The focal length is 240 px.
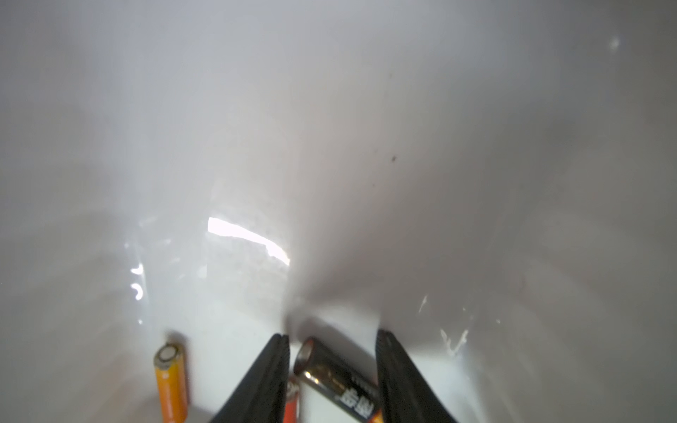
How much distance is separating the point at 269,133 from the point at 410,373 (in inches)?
3.07

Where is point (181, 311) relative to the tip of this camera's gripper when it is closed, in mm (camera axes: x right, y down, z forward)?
(-63, -12, 2)

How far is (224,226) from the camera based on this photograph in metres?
0.08

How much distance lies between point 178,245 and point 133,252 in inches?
0.77

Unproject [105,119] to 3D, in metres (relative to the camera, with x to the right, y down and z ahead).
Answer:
(-0.070, -0.026, 0.073)

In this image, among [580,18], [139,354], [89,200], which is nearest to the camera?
[580,18]

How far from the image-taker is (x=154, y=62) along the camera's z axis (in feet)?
0.21

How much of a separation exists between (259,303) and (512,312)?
90 millimetres

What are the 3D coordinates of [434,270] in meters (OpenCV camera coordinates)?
(0.034, 0.019, 0.080)

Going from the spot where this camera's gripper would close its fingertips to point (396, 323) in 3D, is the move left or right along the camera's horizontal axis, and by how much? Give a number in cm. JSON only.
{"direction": "right", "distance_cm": 2.3}

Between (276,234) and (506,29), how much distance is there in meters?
0.08

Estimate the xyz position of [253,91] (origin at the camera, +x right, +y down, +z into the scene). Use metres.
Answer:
(-0.022, -0.031, 0.065)

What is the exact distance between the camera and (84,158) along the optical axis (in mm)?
74

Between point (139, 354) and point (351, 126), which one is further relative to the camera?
point (139, 354)

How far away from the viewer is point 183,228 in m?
0.08

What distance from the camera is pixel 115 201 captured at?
0.08 m

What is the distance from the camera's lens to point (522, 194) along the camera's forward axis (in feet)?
0.23

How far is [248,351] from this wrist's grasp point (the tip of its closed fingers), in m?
0.04

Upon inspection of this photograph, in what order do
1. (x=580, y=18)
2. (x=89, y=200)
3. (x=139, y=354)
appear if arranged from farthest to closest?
(x=139, y=354) → (x=89, y=200) → (x=580, y=18)

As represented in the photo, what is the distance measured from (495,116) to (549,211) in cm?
3.2

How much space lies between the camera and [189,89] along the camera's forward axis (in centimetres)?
6.7

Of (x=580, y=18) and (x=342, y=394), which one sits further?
(x=342, y=394)

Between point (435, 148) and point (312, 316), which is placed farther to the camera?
point (312, 316)

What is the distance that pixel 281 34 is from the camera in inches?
2.37

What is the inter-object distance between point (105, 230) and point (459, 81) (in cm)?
11.9

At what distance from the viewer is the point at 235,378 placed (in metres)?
0.11
